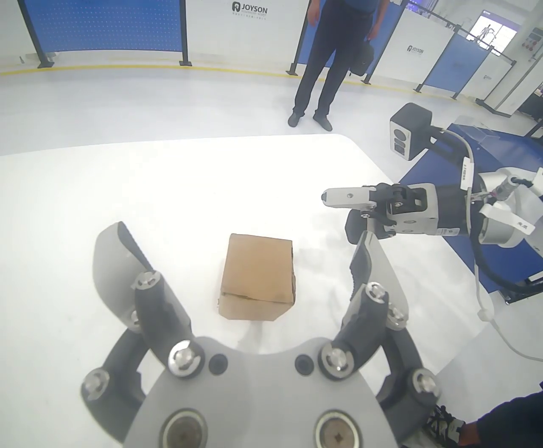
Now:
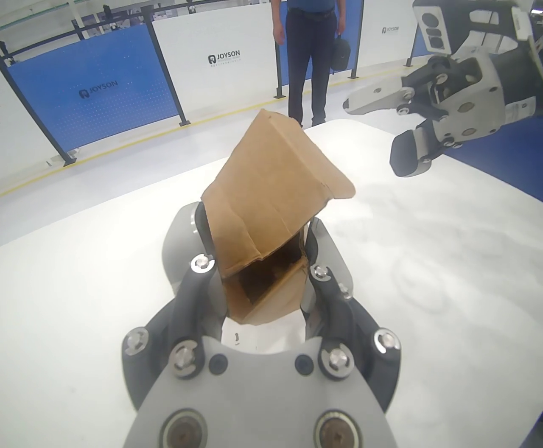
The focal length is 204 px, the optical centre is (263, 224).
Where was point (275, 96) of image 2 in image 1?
[288, 70]
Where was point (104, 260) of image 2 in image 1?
[102, 208]
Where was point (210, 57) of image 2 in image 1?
[235, 3]
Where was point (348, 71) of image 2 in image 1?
[364, 75]
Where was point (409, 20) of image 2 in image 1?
[434, 48]
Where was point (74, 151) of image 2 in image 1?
[54, 54]
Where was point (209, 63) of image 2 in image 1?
[232, 9]
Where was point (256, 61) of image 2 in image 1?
[281, 27]
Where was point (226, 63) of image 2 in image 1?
[249, 17]
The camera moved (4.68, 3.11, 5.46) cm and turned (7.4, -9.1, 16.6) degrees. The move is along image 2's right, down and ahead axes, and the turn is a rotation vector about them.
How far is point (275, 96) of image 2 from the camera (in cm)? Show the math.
Same point in image 1: (288, 70)
Lens distortion: small
Corrected for the turn = (288, 70) rotated by (-7.4, 9.1, -16.6) degrees = (279, 101)
Shift in y = 101 - 96 = 5 px, too small to triangulate
Depth ≈ 300.4 cm
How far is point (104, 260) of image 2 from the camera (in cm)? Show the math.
Same point in image 1: (102, 208)
Lens distortion: too large to triangulate
Depth ≈ 31.7 cm
